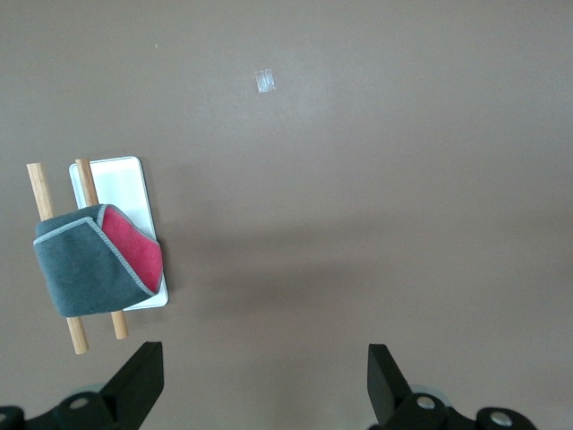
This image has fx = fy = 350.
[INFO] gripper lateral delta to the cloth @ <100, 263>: Left 23 cm
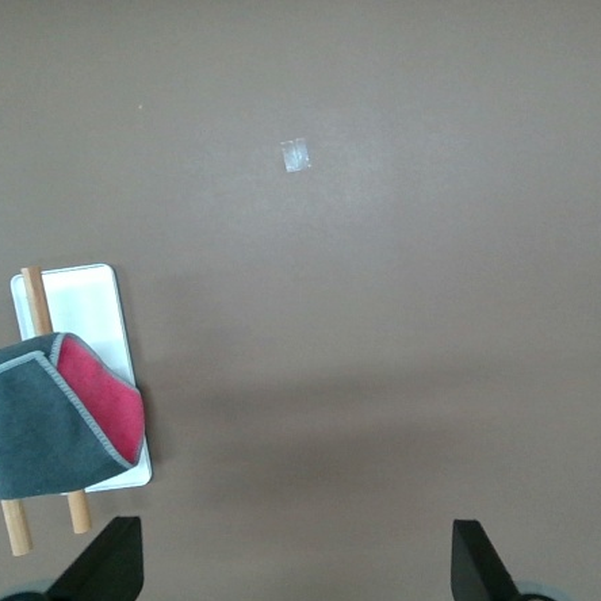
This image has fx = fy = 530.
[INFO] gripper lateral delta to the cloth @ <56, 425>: Left 23 cm
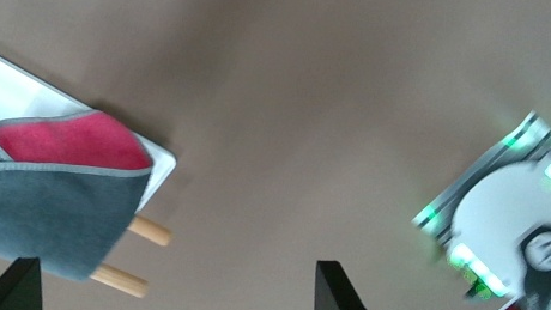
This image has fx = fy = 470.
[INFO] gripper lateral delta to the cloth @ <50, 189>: Left 12 cm
